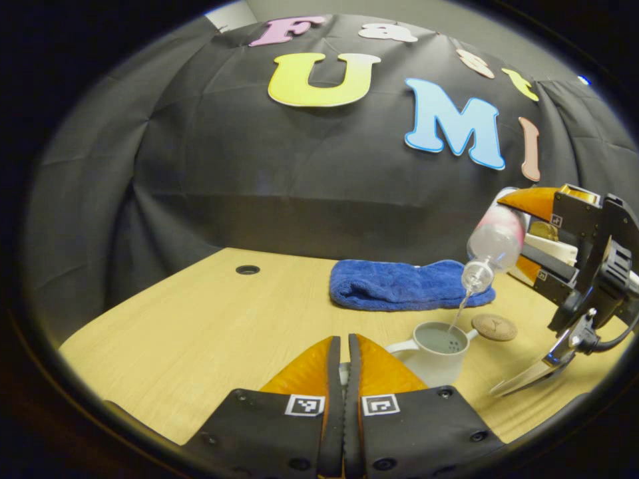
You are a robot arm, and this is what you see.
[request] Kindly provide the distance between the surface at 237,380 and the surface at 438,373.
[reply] 0.206m
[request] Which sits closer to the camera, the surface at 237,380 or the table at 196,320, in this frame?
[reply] the surface at 237,380
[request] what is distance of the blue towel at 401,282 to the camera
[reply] 0.386m
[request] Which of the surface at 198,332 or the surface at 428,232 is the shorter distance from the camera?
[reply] the surface at 198,332
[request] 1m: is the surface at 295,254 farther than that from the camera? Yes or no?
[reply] no
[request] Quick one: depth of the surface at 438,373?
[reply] 0.144m
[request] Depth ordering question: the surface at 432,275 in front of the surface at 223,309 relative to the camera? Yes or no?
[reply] no
